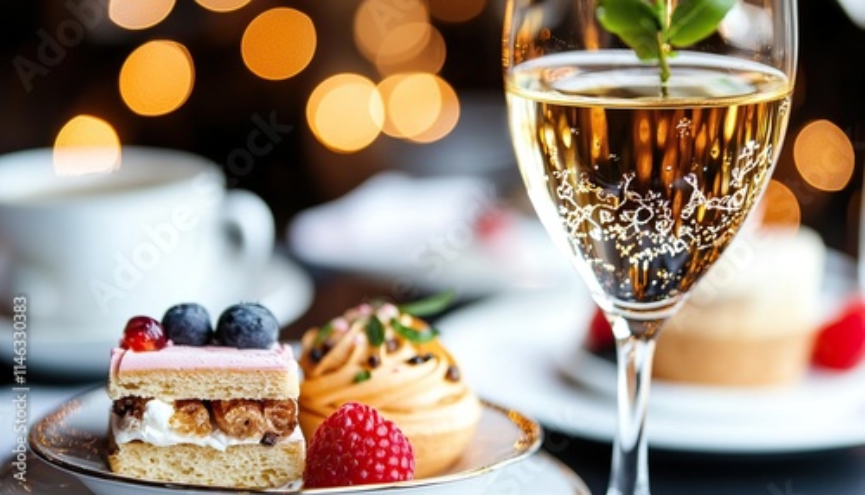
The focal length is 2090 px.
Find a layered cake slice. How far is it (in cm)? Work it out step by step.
Pixel: (206, 400)
Opposite edges: (111, 371), (301, 433)
Apparent span = √((301 − 111)² + (433 − 371)²) = 200 px
Actual span ≈ 4.7 cm
Distance = focal length × actual span ÷ apparent span = 2090 × 4.7 ÷ 200 = 49.1 cm
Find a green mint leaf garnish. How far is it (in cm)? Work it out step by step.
Pixel: (429, 305)
Opposite edges: (400, 310), (455, 296)
Apparent span = √((455 − 400)² + (310 − 296)²) = 57 px
Actual span ≈ 1.5 cm
Distance = focal length × actual span ÷ apparent span = 2090 × 1.5 ÷ 57 = 55.0 cm
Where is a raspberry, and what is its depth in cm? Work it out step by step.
Pixel: (357, 450)
Opposite edges: (307, 454), (410, 447)
Apparent span = √((410 − 307)² + (454 − 447)²) = 103 px
Actual span ≈ 2.4 cm
Distance = focal length × actual span ÷ apparent span = 2090 × 2.4 ÷ 103 = 48.7 cm
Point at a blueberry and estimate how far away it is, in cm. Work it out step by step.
Pixel: (248, 326)
Opposite edges: (217, 326), (277, 327)
Apparent span = √((277 − 217)² + (327 − 326)²) = 60 px
Actual span ≈ 1.4 cm
Distance = focal length × actual span ÷ apparent span = 2090 × 1.4 ÷ 60 = 48.8 cm
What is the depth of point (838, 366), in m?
0.613
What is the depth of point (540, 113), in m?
0.461
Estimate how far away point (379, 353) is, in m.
0.534
